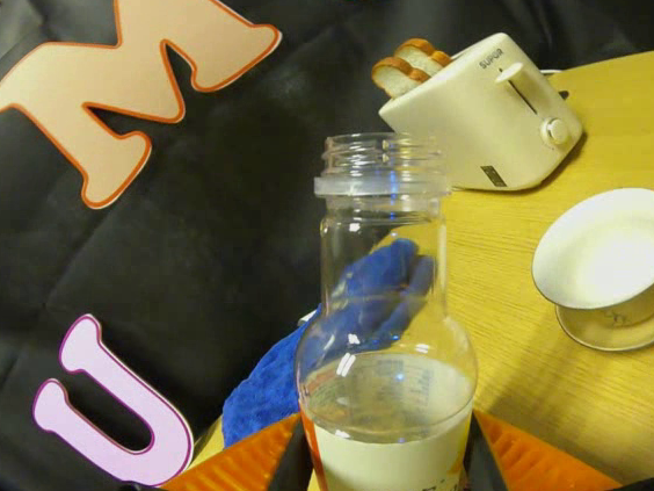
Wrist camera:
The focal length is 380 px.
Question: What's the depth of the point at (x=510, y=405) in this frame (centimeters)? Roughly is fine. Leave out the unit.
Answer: 18

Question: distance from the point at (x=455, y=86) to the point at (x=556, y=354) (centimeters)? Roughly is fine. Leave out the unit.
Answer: 26

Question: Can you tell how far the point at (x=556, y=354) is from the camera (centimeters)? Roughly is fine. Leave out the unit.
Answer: 18

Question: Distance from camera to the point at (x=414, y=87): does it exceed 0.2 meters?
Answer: Yes

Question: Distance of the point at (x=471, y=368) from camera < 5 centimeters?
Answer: No

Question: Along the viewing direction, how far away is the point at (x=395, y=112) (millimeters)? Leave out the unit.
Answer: 375

